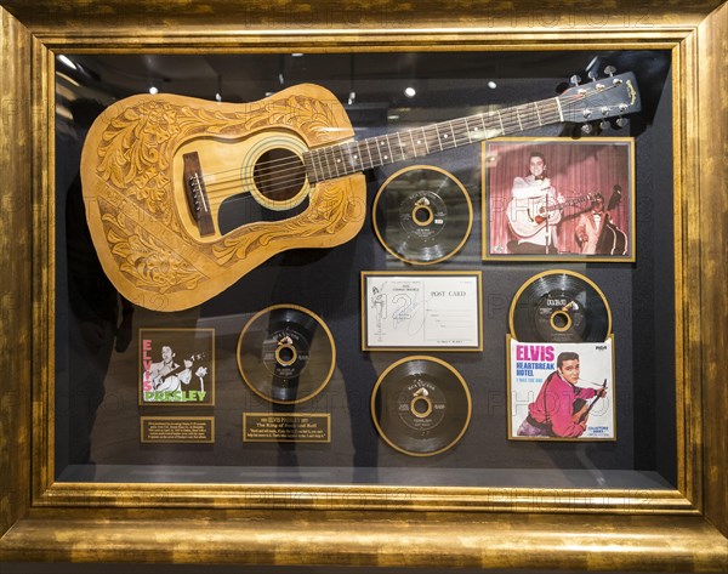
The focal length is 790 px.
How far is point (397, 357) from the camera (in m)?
1.448
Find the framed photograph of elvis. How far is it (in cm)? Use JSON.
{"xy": [558, 199], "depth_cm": 143.8}
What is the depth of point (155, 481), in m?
1.448
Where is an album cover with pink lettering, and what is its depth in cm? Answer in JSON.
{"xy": [561, 391], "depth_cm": 143.5}
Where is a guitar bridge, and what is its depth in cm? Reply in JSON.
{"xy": [197, 194], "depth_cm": 145.4}
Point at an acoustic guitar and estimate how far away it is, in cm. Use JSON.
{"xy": [261, 180], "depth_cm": 145.4}
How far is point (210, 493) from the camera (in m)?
1.435
